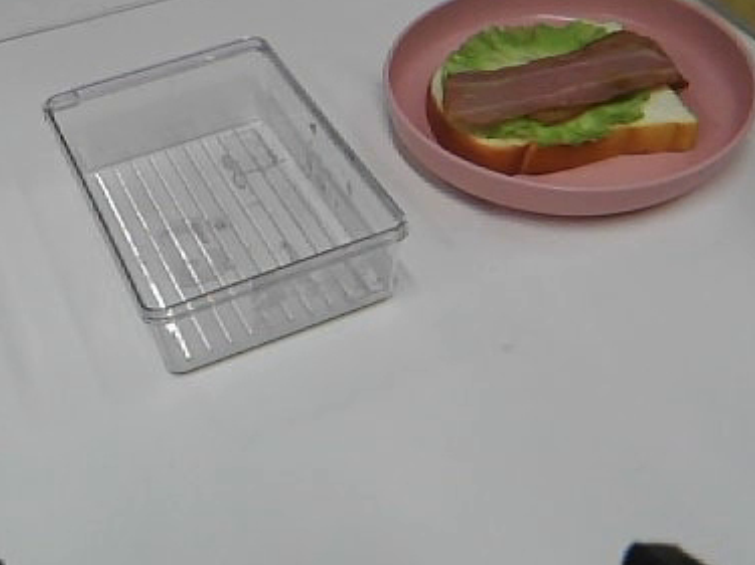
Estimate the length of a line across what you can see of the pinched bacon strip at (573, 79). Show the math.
True size ≈ 12.9 cm
Edge pixels: (446, 112), (664, 56)
Apparent size = sqrt((664 - 446)^2 + (112 - 56)^2) = 225 px
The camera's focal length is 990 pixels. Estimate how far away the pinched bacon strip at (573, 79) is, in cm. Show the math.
Distance from the camera = focal length * true size / apparent size = 990 * 12.9 / 225 = 56.8 cm
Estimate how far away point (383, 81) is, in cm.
62.7
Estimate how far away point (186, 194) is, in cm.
56.4
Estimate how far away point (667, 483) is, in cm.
42.1
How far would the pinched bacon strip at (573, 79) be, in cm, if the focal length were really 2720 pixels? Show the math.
Distance from the camera = focal length * true size / apparent size = 2720 * 12.9 / 225 = 155.9 cm
